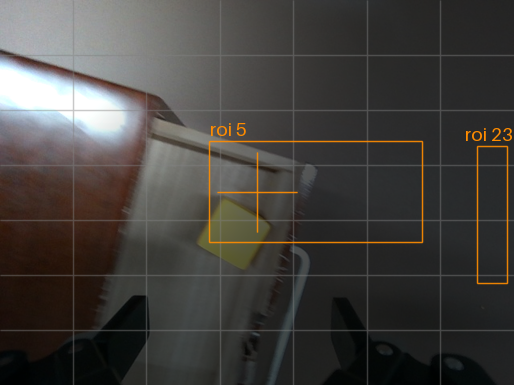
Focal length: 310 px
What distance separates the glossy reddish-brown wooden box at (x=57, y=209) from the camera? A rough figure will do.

226 mm

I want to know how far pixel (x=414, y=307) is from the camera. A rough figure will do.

483 mm

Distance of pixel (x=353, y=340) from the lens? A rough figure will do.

115 mm

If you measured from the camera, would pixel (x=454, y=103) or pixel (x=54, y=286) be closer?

pixel (x=54, y=286)

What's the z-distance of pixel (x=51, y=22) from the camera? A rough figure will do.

416 mm

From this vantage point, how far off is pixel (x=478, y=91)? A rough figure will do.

476 mm

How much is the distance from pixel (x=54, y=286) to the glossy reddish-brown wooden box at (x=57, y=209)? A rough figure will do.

58 mm

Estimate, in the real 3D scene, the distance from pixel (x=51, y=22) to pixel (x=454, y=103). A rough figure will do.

588 mm

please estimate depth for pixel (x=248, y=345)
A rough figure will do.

282 mm

